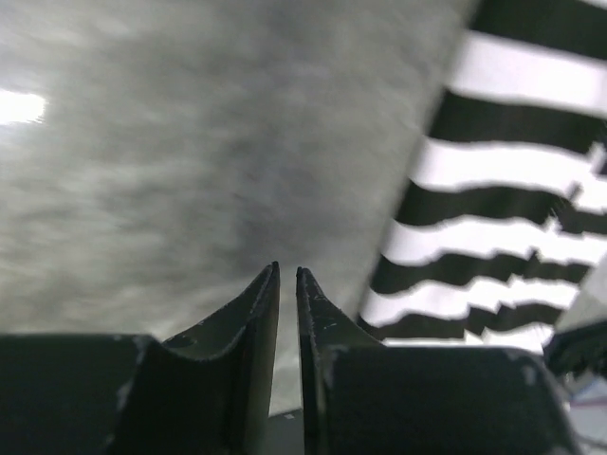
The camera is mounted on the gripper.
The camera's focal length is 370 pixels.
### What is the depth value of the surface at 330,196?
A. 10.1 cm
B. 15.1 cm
B. 15.1 cm

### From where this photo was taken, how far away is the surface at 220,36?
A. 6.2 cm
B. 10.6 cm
B. 10.6 cm

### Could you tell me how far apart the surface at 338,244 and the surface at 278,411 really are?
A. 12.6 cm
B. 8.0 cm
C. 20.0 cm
A. 12.6 cm

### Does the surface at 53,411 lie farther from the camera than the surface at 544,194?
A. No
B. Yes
A. No

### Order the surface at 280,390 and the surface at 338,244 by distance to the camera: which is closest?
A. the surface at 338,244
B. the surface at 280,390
A. the surface at 338,244

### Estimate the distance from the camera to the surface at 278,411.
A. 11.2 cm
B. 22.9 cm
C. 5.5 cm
B. 22.9 cm

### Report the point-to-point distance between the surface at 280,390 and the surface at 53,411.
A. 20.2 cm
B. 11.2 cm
A. 20.2 cm

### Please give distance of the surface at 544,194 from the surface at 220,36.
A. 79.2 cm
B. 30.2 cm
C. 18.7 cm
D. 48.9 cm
C. 18.7 cm

